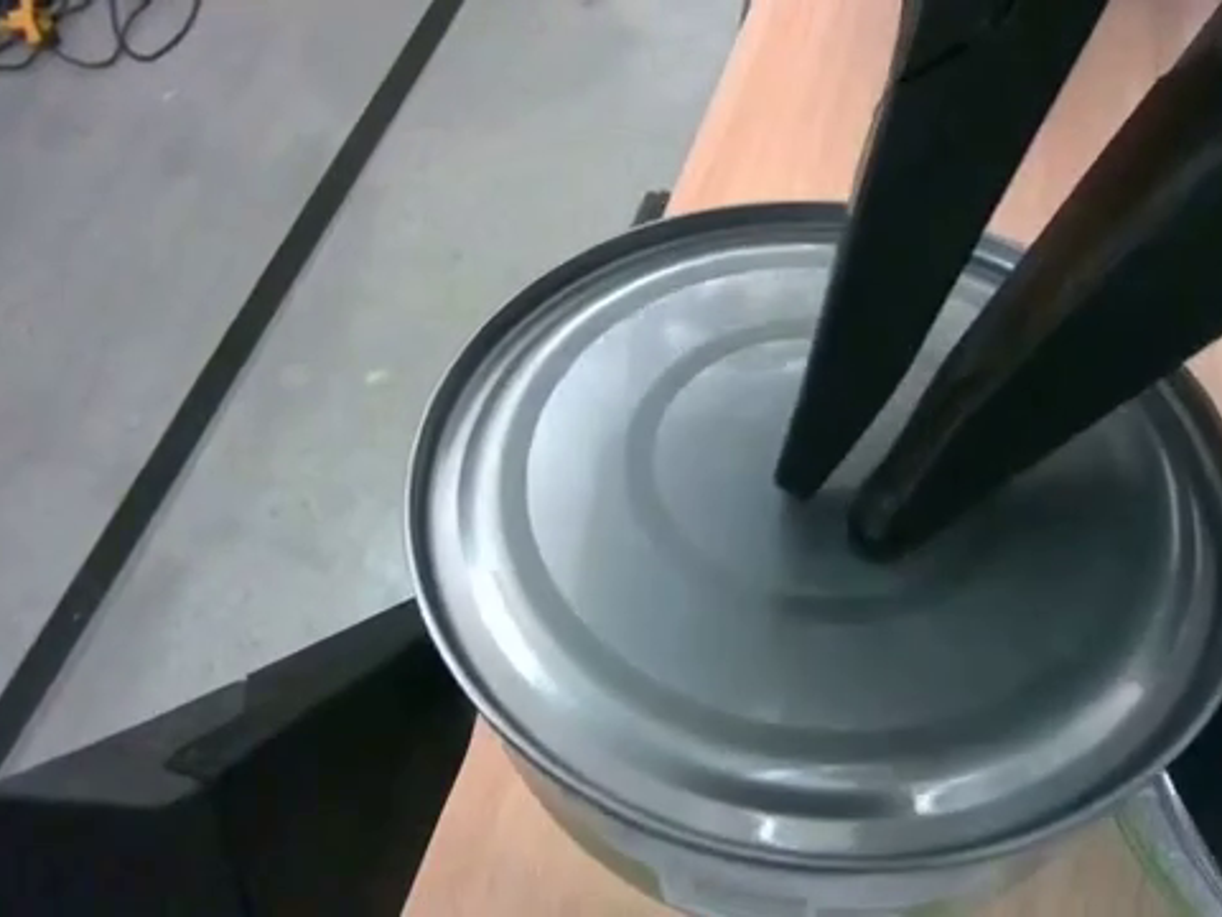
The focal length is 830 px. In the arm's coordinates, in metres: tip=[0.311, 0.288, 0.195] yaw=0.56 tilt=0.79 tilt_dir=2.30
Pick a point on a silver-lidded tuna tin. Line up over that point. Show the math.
Silver-lidded tuna tin: at (813, 727)
Spot straight below the gripper: (808, 612)
Offset right in the image ~ 0.002 m
Offset up in the image ~ -0.019 m
Image right, in the arm's axes = (cos(yaw), sin(yaw)) = (cos(0.56), sin(0.56)) = (0.847, 0.531)
Image up, in the arm's axes = (-sin(yaw), cos(yaw)) = (-0.531, 0.847)
Move = offset right * image right + offset up * image up = 0.002 * (0.847, 0.531) + (-0.019) * (-0.531, 0.847) = (0.012, -0.015) m
Goal = tip + move = (0.311, 0.288) + (0.012, -0.015) = (0.323, 0.273) m
Distance to move = sqrt(0.012**2 + (-0.015)**2) = 0.019 m
Lined up before the move (within 0.02 m)? 0.019 < 0.02, so yes
